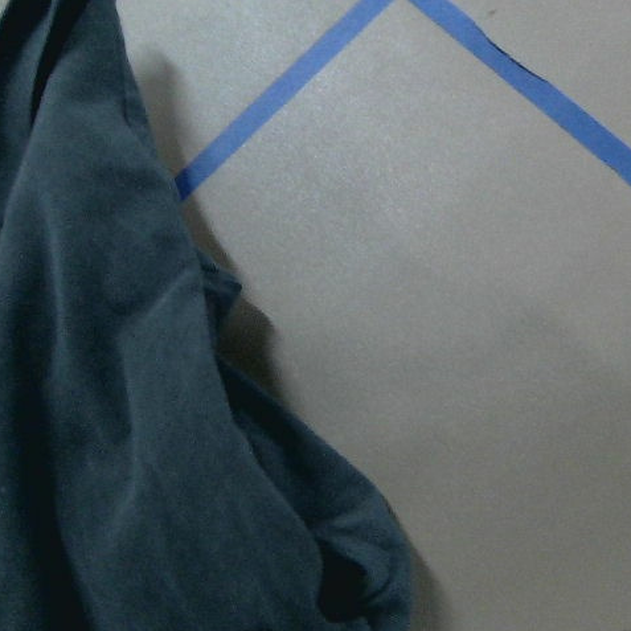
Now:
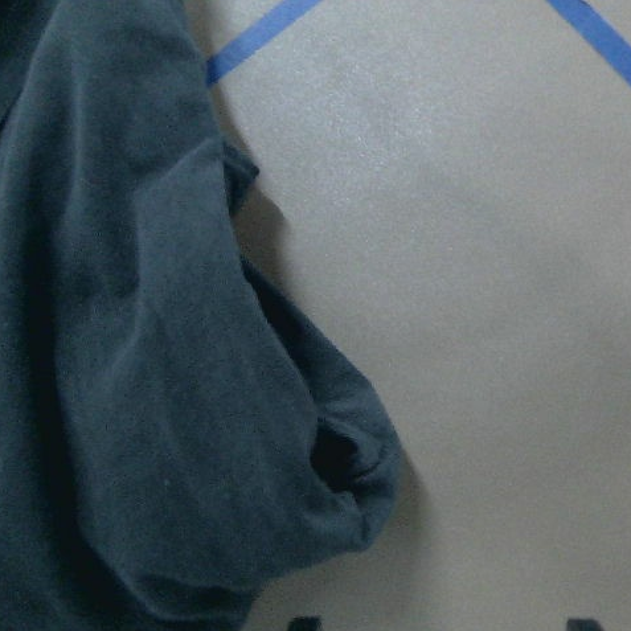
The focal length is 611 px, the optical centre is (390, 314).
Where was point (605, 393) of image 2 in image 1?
[610, 473]
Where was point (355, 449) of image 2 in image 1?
[363, 572]
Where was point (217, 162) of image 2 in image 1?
[198, 296]
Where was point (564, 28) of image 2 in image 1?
[526, 106]
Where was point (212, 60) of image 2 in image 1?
[184, 173]
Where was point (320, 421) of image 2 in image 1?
[326, 546]
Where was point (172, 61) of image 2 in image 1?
[144, 193]
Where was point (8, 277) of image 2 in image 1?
[3, 438]
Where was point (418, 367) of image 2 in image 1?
[421, 463]
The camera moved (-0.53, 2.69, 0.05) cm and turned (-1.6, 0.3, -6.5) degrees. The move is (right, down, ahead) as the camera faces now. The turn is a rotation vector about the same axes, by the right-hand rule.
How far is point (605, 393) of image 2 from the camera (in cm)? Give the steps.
In image 1: (610, 473)
Lens distortion: small
Without the rotation = (610, 473) rotated by (1.6, -0.3, 6.5) degrees = (587, 478)
Parallax in y = 478 - 393 = 85 px
Pixels from centre = 478 - 314 = 164 px
Depth = (focal length * move down - pixels from centre * move ahead) / parallax = (611 * 2.69 - 164 * 0.05) / 85 = (1643.59 - 8.2) / 85 = 1635.39 / 85 = 19.2 cm
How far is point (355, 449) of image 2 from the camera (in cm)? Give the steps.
In image 1: (363, 572)
Lens distortion: small
Without the rotation = (363, 572) rotated by (1.6, -0.3, 6.5) degrees = (332, 547)
Parallax in y = 547 - 449 = 98 px
Pixels from centre = 547 - 314 = 233 px
Depth = (focal length * move down - pixels from centre * move ahead) / parallax = (611 * 2.69 - 233 * 0.05) / 98 = (1643.59 - 11.65) / 98 = 1631.94 / 98 = 16.7 cm
